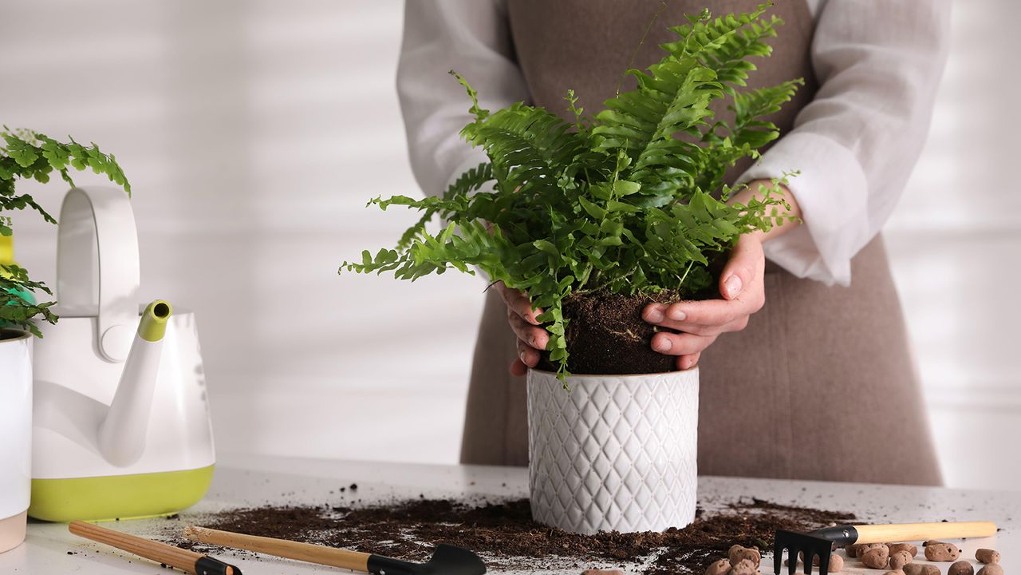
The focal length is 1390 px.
| the white ceramic pot at 613,451 distance to camera (centimetres) | 106.1 |
| the spot at pixel 61,377 distance from viewpoint (centimetres) | 111.2 |
| the watering can distance from viewpoint (centimetres) | 112.5 |
